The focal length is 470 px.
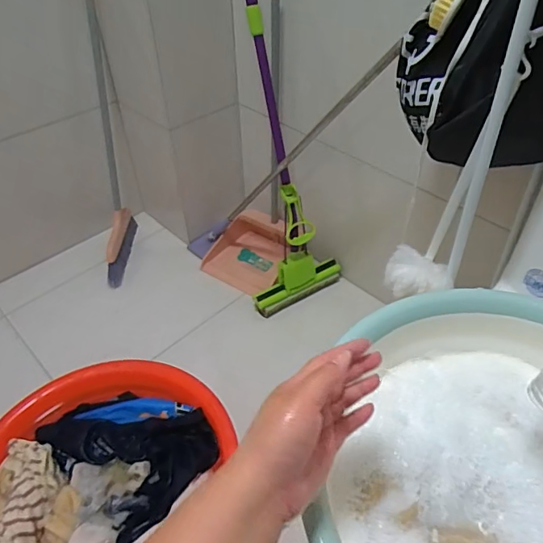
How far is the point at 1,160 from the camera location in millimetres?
1384

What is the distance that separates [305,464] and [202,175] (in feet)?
4.034

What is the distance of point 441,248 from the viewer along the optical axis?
72.5 cm

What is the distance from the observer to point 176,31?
1179 mm

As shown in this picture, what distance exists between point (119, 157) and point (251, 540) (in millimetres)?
1441

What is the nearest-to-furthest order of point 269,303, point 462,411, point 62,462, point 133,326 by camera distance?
point 462,411
point 62,462
point 269,303
point 133,326

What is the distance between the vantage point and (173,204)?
1.485m

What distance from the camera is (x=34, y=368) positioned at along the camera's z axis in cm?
131.2

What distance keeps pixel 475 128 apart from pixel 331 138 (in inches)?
33.50

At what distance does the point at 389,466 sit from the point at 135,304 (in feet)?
3.656

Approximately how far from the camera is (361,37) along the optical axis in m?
1.159

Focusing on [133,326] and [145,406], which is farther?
[133,326]

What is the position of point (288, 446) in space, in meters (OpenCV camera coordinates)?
(0.011, 0.115, 0.314)

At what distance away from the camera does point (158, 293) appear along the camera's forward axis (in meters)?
1.451

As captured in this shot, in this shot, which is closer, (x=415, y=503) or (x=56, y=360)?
(x=415, y=503)

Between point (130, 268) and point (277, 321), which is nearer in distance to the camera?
point (277, 321)

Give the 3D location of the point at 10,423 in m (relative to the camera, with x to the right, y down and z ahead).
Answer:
(-0.487, 0.284, 0.901)

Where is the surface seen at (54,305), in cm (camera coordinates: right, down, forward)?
(-64.7, 10.0, 142.3)

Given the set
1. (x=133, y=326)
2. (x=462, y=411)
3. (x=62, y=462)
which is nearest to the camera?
(x=462, y=411)

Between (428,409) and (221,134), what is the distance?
1128mm

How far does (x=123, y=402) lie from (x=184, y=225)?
2.183ft

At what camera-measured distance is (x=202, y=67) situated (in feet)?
4.199

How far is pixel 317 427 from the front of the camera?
12.82 inches
